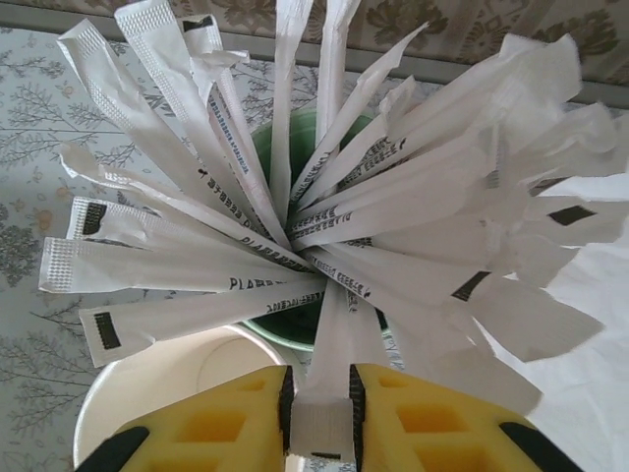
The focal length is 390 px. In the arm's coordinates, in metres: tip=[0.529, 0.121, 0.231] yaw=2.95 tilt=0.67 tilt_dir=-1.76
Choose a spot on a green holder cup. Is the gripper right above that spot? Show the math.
Green holder cup: pixel (265, 137)
Going straight down, the gripper lands at: (322, 382)
Offset right in the image ≈ -0.023 m
Offset up in the image ≈ 0.095 m
Image right, in the arm's axes = (cos(yaw), sin(yaw)) = (cos(2.95), sin(2.95)) = (-0.982, 0.190)
Image up, in the arm's axes = (-sin(yaw), cos(yaw)) = (-0.190, -0.982)
Move = offset right × image right + offset up × image up = -0.023 × (-0.982, 0.190) + 0.095 × (-0.190, -0.982) = (0.005, -0.098) m
Goal = tip + move = (0.529, 0.121) + (0.005, -0.098) = (0.534, 0.023) m
Length of the move = √(0.005² + (-0.098)²) = 0.098 m
Lined up (within 0.02 m)? 0.098 ≥ 0.02, so no
